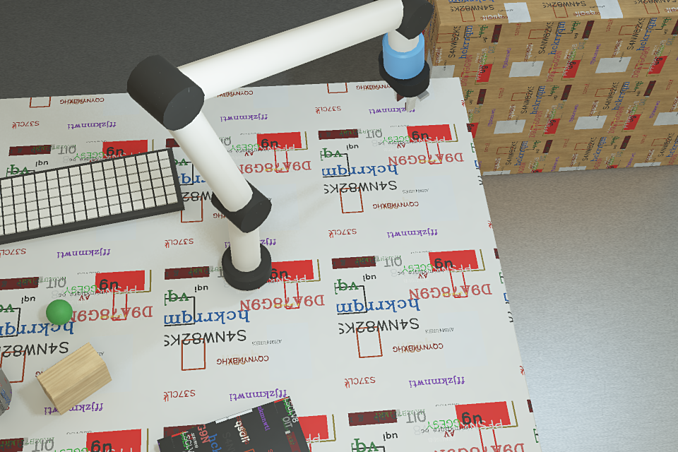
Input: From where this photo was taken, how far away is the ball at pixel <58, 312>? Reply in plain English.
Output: Depth: 4.7ft.
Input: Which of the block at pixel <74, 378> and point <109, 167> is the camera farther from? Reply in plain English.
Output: Point <109, 167>, it's more distant.
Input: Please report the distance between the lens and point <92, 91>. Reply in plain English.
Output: Looks like 9.8ft.
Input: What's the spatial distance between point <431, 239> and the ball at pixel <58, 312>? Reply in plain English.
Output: Close to 2.0ft.
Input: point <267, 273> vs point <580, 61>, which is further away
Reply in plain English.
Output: The farther one is point <580, 61>.
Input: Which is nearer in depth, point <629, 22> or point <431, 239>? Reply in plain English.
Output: That would be point <431, 239>.
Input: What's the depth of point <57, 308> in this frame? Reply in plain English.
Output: Its depth is about 4.7ft.
